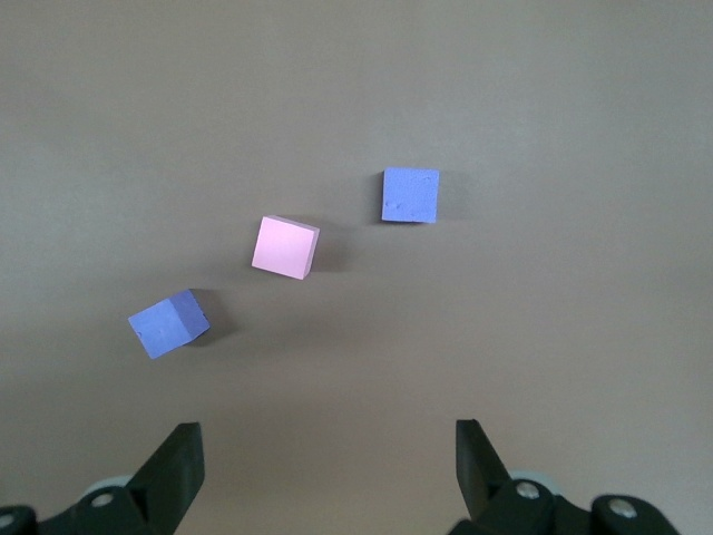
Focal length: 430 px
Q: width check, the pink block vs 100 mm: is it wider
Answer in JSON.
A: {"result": false}
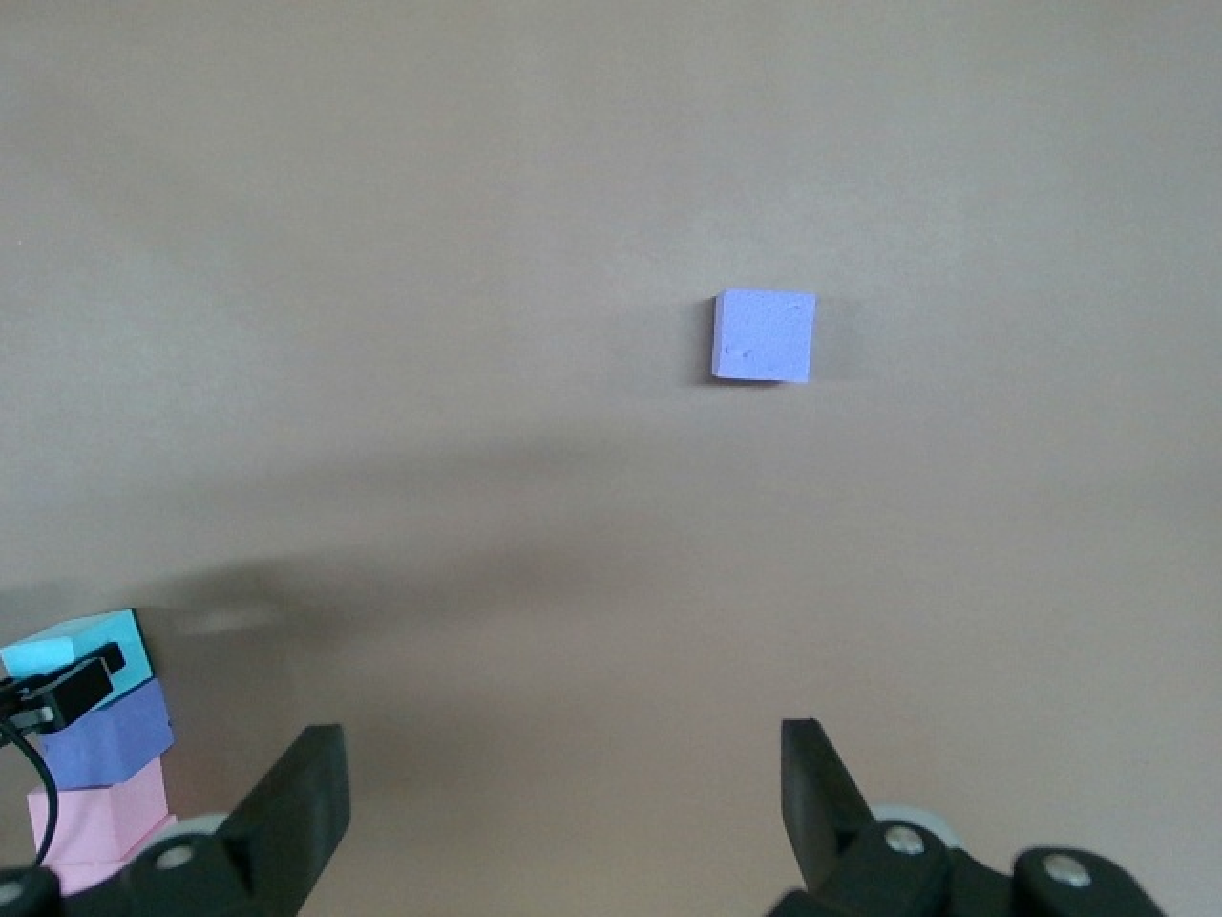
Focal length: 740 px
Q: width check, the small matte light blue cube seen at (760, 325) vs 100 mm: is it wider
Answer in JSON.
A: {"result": false}
